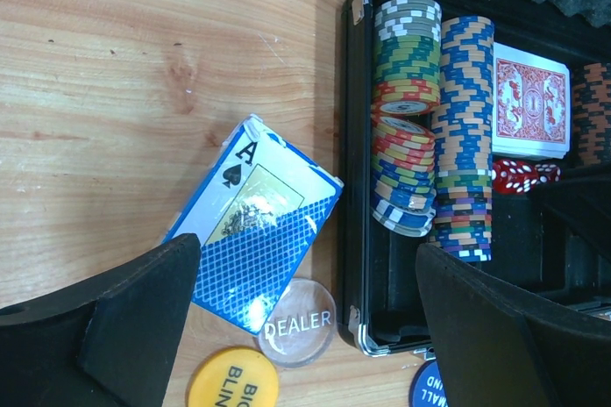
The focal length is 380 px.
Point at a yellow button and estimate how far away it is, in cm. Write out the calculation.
Pixel: (235, 380)
Opposite edges: (194, 377), (277, 377)
Size in the image = 277 - 194 = 83 px
Actual size ≈ 4.5 cm
Distance = focal length * actual size / size in the image = 380 * 4.5 / 83 = 20.6 cm
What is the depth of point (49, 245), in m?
0.17
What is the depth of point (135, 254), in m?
0.18
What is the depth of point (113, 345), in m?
0.09
